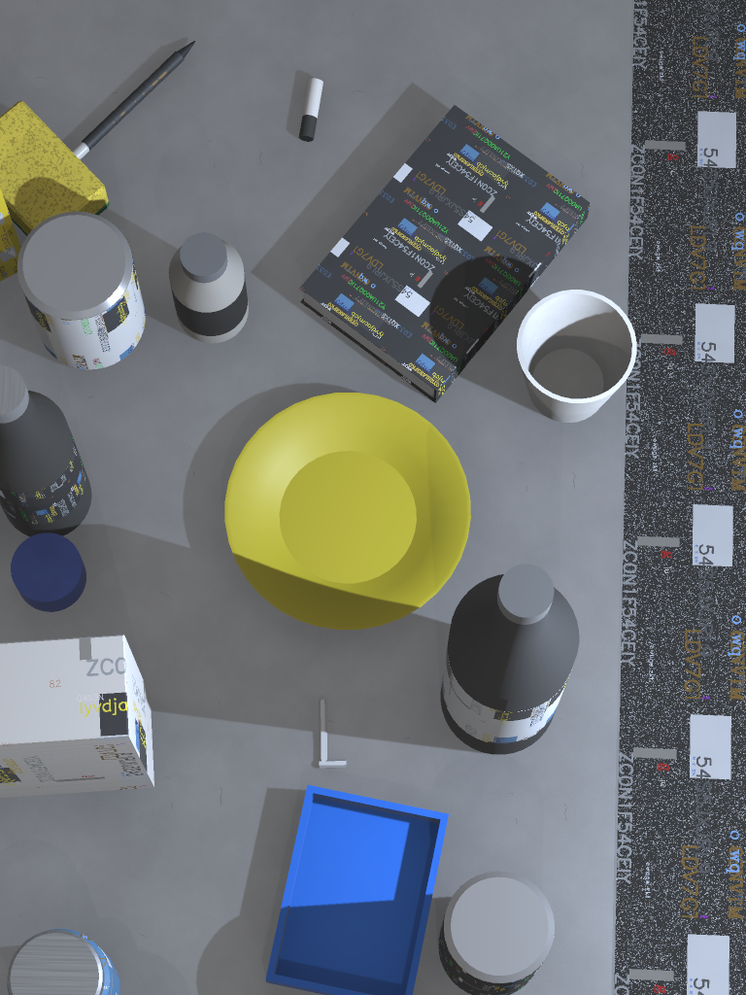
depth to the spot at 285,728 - 1.67 metres
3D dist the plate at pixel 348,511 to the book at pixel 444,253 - 0.19 metres
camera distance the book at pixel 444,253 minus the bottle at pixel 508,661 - 0.27 metres
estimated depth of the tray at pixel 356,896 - 1.64 metres
